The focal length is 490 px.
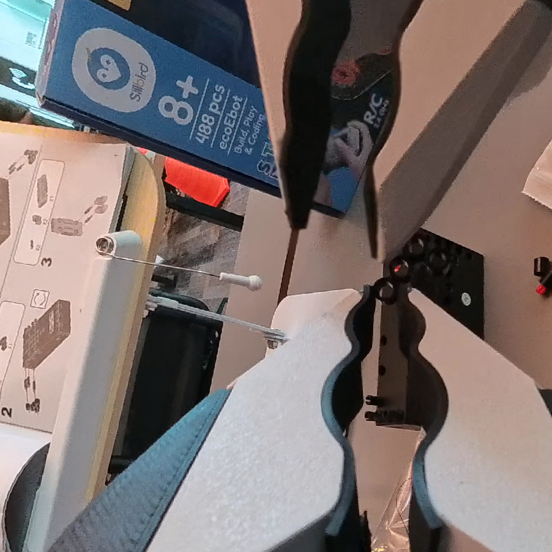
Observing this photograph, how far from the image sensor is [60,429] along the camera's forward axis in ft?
1.021

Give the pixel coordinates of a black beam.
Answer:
(392,280)

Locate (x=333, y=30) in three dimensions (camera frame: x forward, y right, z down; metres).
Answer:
(0.121, 0.015, -0.054)

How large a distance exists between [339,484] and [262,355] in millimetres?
465

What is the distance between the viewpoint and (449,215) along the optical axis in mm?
314

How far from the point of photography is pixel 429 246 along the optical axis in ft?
0.840

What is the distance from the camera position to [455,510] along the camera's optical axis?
6.3 cm

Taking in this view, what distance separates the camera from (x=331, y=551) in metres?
0.066

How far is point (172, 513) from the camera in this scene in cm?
7.2

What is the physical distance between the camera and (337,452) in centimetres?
7.7

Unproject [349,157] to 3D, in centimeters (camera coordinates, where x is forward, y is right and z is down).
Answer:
(42.3, 6.7, -9.5)

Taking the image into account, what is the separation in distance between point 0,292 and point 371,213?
0.311 m

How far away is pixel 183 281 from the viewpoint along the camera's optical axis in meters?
4.009
